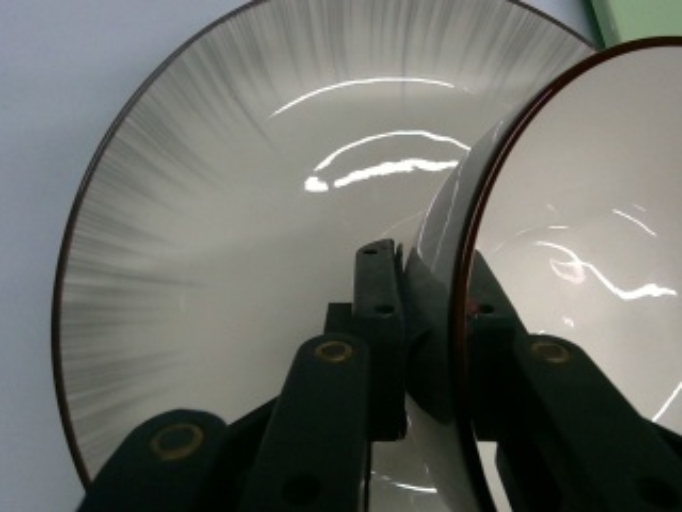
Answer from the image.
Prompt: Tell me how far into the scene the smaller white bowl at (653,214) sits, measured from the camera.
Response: 16.4 cm.

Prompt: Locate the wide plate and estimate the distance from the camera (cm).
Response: (214,182), 19.4 cm

